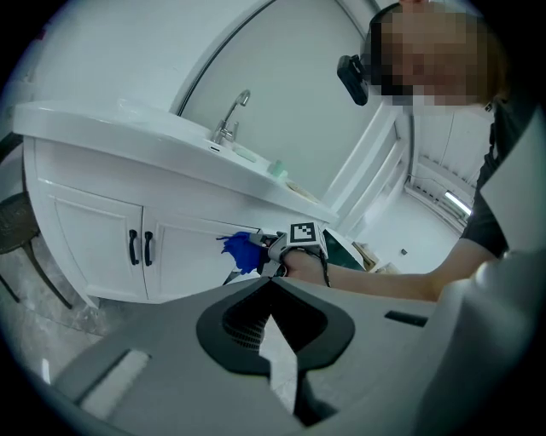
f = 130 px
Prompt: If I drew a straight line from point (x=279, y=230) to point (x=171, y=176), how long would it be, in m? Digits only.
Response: 0.337

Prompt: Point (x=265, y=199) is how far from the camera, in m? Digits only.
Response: 0.300

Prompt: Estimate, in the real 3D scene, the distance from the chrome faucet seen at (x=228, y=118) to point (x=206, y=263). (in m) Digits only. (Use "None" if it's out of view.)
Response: 0.612

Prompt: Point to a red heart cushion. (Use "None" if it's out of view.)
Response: None

